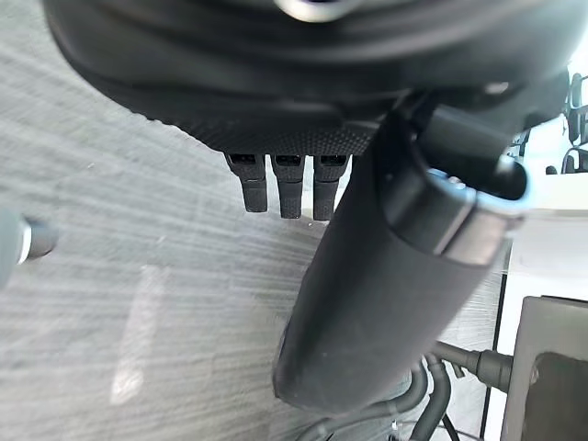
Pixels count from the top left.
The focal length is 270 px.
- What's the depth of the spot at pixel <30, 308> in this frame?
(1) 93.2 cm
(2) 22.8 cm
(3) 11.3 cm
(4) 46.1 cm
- 4
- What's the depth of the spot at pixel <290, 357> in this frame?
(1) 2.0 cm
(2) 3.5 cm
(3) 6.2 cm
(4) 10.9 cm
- 3
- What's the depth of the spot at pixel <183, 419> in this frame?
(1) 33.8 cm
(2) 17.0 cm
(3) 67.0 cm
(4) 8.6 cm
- 3
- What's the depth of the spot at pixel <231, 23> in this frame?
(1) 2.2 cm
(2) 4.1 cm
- 2
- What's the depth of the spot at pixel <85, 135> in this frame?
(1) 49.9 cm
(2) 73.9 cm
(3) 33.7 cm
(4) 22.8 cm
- 1
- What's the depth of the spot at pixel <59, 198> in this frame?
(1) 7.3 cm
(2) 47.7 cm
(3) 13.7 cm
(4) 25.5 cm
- 2
